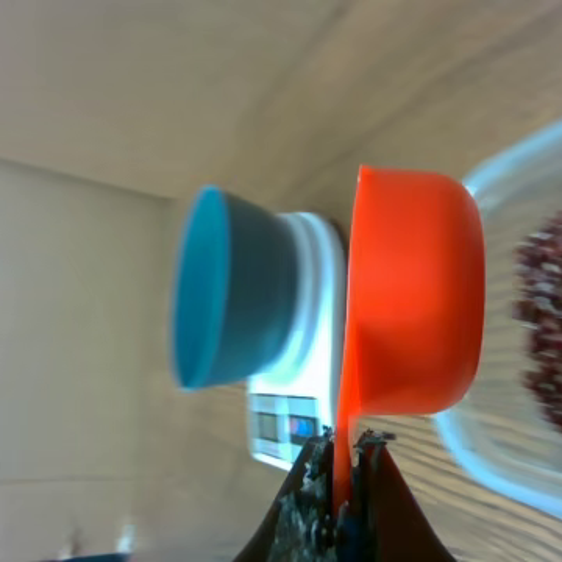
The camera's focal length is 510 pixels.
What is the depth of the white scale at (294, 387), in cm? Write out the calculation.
Actual size: about 21.7 cm
Opposite edges: (283, 469), (312, 214)
Size in the image = sqrt((312 - 283)^2 + (469 - 214)^2) = 257 px
Depth = focal length * actual size / size in the image = 510 * 21.7 / 257 = 43.1 cm
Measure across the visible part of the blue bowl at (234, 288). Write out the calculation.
Actual size: about 13.8 cm
Opposite edges: (226, 382), (244, 200)
Size in the image = sqrt((244 - 226)^2 + (382 - 200)^2) = 183 px
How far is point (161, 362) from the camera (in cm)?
98.2
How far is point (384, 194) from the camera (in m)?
0.110
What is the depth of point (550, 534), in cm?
22.5
